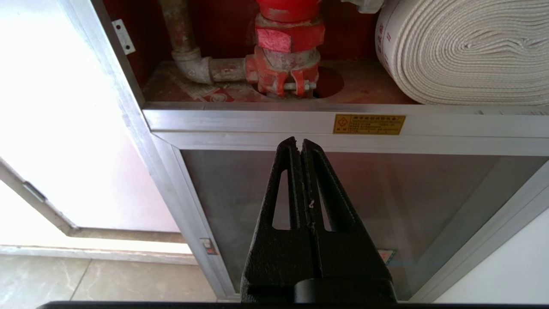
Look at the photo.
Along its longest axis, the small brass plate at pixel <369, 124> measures 9.0 centimeters.
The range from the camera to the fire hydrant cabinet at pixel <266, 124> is 38.1 centimeters.
